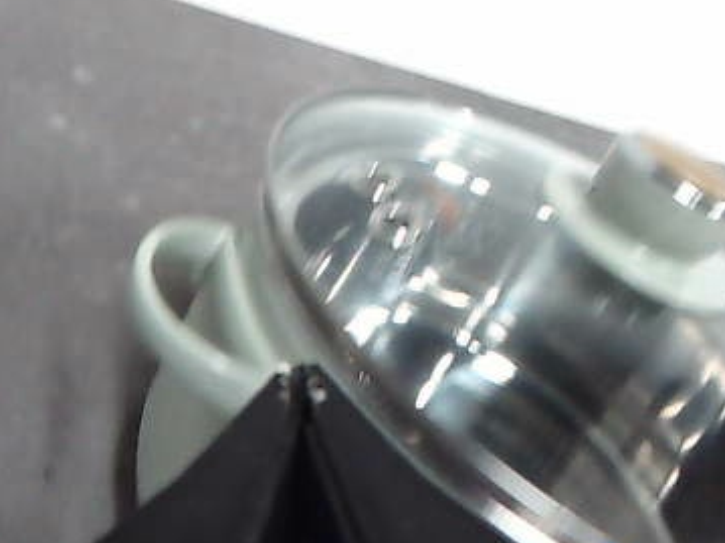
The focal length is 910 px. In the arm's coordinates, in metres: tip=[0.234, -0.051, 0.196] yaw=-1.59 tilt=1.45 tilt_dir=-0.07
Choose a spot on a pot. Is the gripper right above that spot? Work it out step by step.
Pot: pixel (180, 424)
Going straight down, the gripper lands: below the picture
Gap right in the picture ≈ 0.008 m
Gap up in the picture ≈ 0.122 m
Picture right, in the arm's axes = (cos(yaw), sin(yaw)) = (cos(-1.59), sin(-1.59)) = (-0.019, -1.000)
Picture up, in the arm's axes = (-sin(yaw), cos(yaw)) = (1.000, -0.019)
Move = gap right × picture right + gap up × picture up = 0.008 × (-0.019, -1.000) + 0.122 × (1.000, -0.019) = (0.122, -0.010) m
Goal = tip + move = (0.234, -0.051) + (0.122, -0.010) = (0.356, -0.061) m
Distance to move = √(0.122² + (-0.010)²) = 0.122 m
Lined up (within 0.02 m)? 0.122 ≥ 0.02, so no
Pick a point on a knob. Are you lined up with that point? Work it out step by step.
Knob: pixel (659, 208)
Going straight down, the gripper lands: below the picture
Gap right in the picture ≈ 0.114 m
Gap up in the picture ≈ 0.136 m
Picture right, in the arm's axes = (cos(yaw), sin(yaw)) = (cos(-1.59), sin(-1.59)) = (-0.019, -1.000)
Picture up, in the arm's axes = (-sin(yaw), cos(yaw)) = (1.000, -0.019)
Move = gap right × picture right + gap up × picture up = 0.114 × (-0.019, -1.000) + 0.136 × (1.000, -0.019) = (0.134, -0.117) m
Goal = tip + move = (0.234, -0.051) + (0.134, -0.117) = (0.368, -0.168) m
Distance to move = √(0.134² + (-0.117)²) = 0.178 m
Lined up (within 0.02 m)? 0.178 ≥ 0.02, so no
